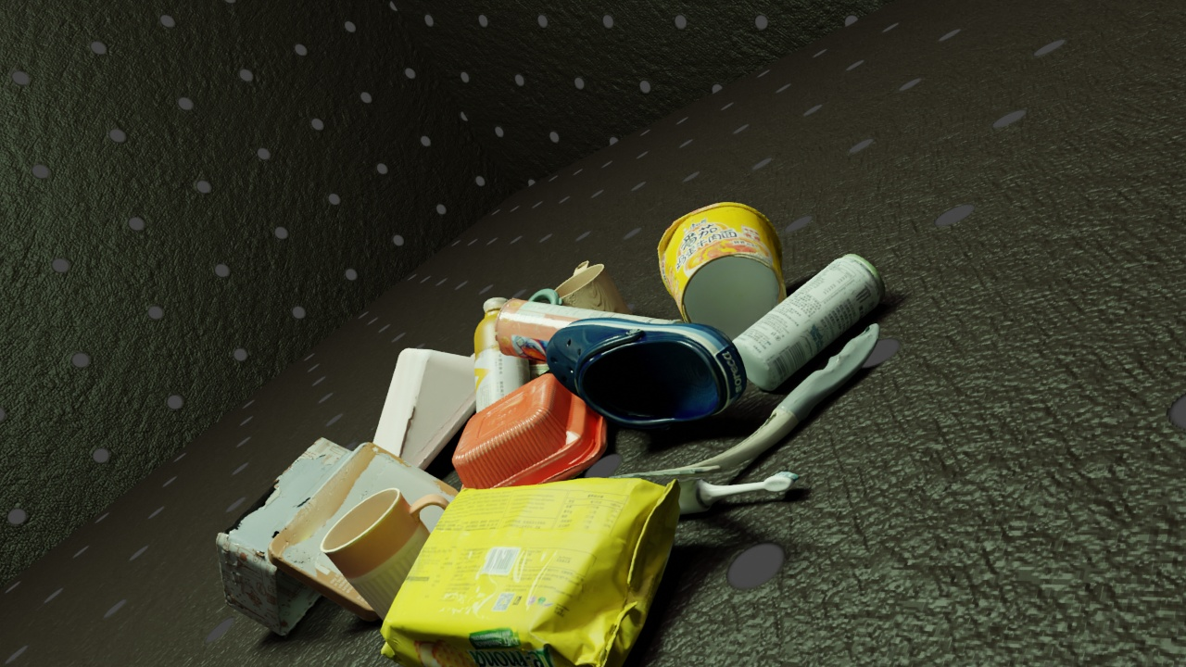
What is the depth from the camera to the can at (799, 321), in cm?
78.7
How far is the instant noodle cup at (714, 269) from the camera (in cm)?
91.3
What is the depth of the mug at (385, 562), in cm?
77.9
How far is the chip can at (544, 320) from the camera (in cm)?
94.8
